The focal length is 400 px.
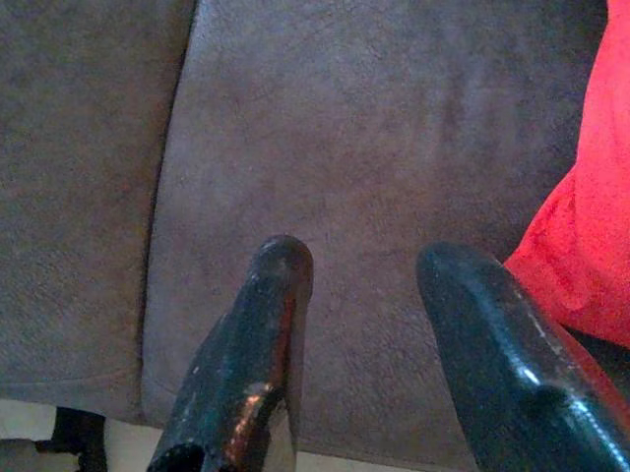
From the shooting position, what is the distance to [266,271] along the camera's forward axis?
76mm

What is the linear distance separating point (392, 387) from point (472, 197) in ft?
0.415

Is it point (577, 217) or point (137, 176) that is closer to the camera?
point (577, 217)

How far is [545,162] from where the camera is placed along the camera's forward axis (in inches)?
9.15

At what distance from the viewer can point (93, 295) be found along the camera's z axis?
266 millimetres

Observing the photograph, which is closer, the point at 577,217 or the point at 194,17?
the point at 577,217

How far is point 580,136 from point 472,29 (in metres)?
0.093

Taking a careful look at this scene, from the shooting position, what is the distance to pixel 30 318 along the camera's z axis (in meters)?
0.263

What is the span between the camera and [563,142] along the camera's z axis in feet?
0.765

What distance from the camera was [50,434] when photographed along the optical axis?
647 millimetres

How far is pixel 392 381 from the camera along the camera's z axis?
243 millimetres

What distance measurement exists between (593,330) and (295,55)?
23.7 cm

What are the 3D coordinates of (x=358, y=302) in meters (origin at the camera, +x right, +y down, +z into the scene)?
(0.028, 0.042, 0.240)

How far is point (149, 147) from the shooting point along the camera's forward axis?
0.874 ft

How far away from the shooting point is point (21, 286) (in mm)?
264

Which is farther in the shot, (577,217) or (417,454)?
(417,454)

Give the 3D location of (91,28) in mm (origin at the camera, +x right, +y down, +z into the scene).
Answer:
(-149, -139, 266)

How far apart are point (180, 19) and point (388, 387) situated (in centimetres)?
28.4

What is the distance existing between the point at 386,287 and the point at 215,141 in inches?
5.68

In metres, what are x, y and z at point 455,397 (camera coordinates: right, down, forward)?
(0.029, 0.033, 0.079)

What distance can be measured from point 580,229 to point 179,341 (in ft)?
0.814
